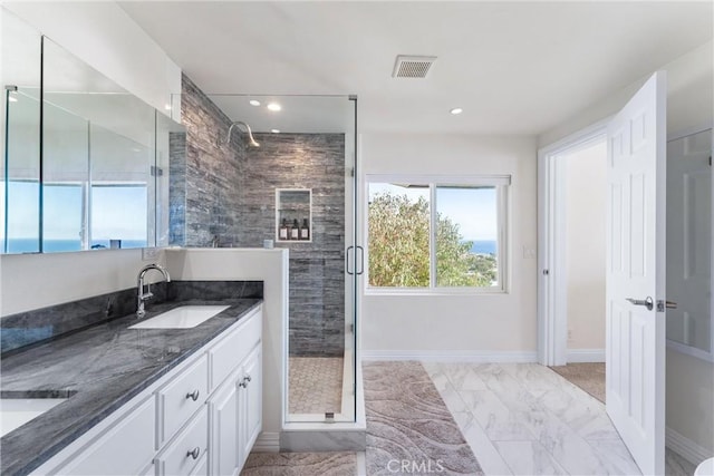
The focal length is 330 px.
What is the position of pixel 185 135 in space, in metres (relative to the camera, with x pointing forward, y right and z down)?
(2.13, -1.11, -0.67)

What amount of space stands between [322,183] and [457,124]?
1.45 metres

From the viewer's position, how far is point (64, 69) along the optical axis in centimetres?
124

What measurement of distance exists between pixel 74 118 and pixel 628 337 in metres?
3.04

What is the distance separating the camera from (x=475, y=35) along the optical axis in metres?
1.77

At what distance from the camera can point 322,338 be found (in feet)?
9.45

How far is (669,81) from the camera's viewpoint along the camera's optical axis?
2.09 meters

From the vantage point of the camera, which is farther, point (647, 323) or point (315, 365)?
point (315, 365)

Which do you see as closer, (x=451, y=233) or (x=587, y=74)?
(x=587, y=74)

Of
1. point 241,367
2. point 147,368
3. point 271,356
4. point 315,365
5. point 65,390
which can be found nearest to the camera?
point 65,390

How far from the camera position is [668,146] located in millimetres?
2086

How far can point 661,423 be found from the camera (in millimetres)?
1662

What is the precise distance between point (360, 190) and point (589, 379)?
2.85 meters

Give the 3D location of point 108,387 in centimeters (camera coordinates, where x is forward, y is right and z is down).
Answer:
(83, -63, 38)

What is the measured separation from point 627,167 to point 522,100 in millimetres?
966

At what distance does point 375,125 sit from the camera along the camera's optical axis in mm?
3229

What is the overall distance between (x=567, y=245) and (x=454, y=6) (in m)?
2.88

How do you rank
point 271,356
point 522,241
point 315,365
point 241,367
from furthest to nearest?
point 522,241 > point 315,365 > point 271,356 > point 241,367

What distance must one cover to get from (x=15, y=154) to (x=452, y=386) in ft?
10.2

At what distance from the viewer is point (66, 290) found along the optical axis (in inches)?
52.7

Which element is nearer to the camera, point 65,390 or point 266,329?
point 65,390

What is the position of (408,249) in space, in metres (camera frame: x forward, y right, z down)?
(3.63, 0.57, 0.12)

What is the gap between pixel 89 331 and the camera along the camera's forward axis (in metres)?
1.35
